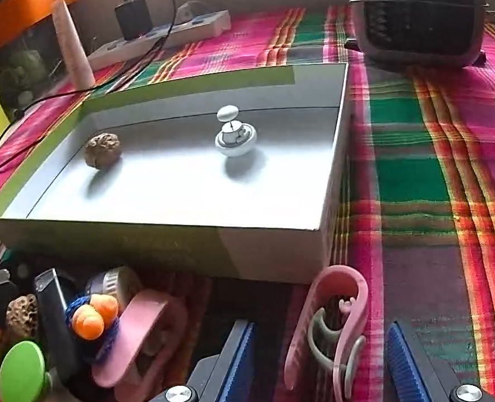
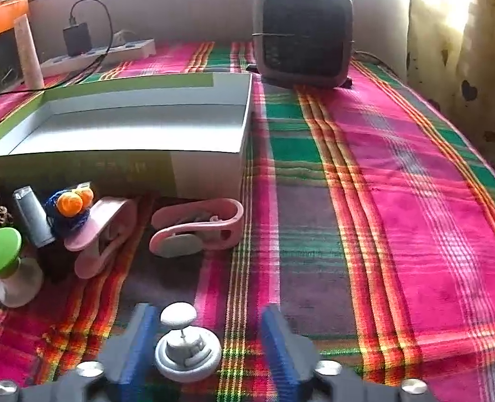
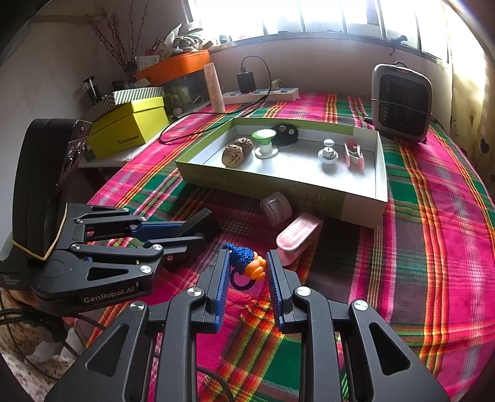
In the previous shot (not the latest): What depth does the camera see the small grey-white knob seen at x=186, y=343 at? 9.2 cm
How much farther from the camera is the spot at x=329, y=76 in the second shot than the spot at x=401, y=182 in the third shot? 15.2 cm
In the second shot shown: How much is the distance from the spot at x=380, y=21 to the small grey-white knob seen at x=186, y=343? 75.7 cm
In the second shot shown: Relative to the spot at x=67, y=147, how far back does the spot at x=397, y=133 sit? 4.1 cm
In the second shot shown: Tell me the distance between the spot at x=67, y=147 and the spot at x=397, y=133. 31.8 cm
